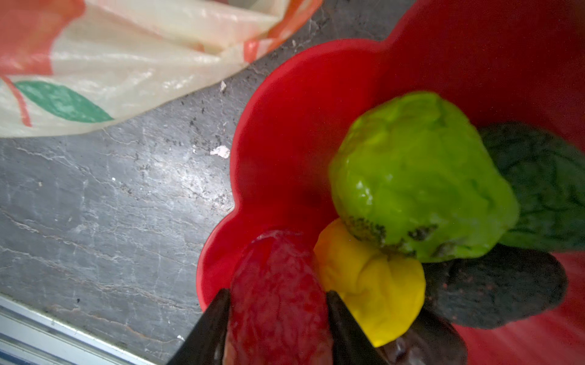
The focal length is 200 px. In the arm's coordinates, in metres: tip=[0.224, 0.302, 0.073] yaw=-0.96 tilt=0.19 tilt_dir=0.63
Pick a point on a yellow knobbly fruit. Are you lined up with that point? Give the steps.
Yellow knobbly fruit: pixel (378, 282)
Where the gripper would land: (278, 228)
Offset right in the picture ≈ 0.048 m
Offset up in the picture ≈ 0.006 m (measured parallel to the ground, though from here the point appears below the landing spot)
Picture right, in the arm's axes = (cos(yaw), sin(yaw)) = (cos(-0.96), sin(-0.96)) = (0.574, -0.819)
Picture up, in the arm's axes = (-sin(yaw), cos(yaw)) = (0.819, 0.574)
Move = offset right × picture right + offset up × picture up = 0.048 × (0.574, -0.819) + 0.006 × (0.819, 0.574) = (0.032, -0.036) m
Target = tip + move = (0.224, 0.302) + (0.032, -0.036) = (0.256, 0.266) m
Length of the move = √(0.032² + (-0.036)²) = 0.048 m
Lined up (within 0.02 m)? 0.048 ≥ 0.02, so no
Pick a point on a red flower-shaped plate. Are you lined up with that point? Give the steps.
Red flower-shaped plate: pixel (494, 53)
Where the gripper would land: (278, 228)
Offset right in the picture ≈ 0.098 m
Offset up in the picture ≈ 0.101 m
Picture right, in the arm's axes = (cos(yaw), sin(yaw)) = (cos(-0.96), sin(-0.96)) = (0.574, -0.819)
Picture up, in the arm's axes = (-sin(yaw), cos(yaw)) = (0.819, 0.574)
Move = offset right × picture right + offset up × picture up = 0.098 × (0.574, -0.819) + 0.101 × (0.819, 0.574) = (0.139, -0.022) m
Target = tip + move = (0.224, 0.302) + (0.139, -0.022) = (0.363, 0.280) m
Length of the move = √(0.139² + (-0.022)²) = 0.141 m
Lined up (within 0.02 m)? 0.141 ≥ 0.02, so no
